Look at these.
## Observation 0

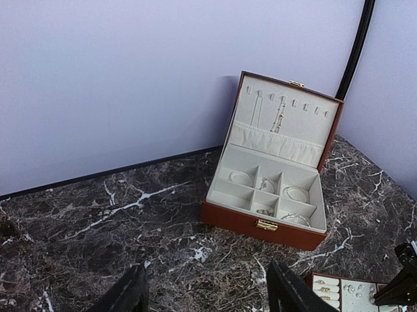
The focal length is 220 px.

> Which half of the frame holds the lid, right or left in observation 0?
right
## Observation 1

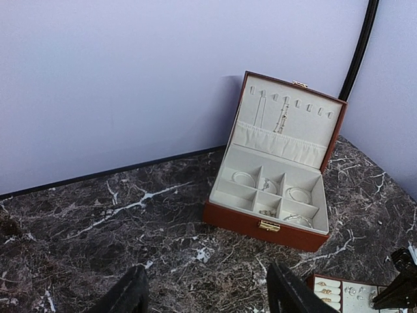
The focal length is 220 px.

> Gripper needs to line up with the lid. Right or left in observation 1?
right
